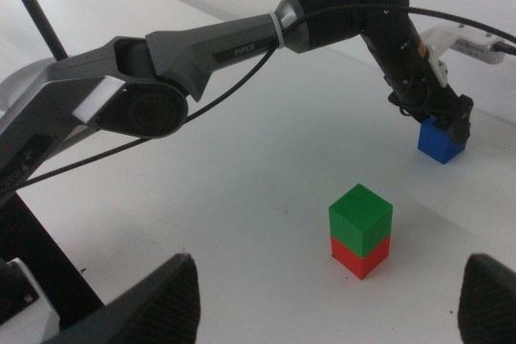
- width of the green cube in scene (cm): 6.9
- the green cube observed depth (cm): 45.6
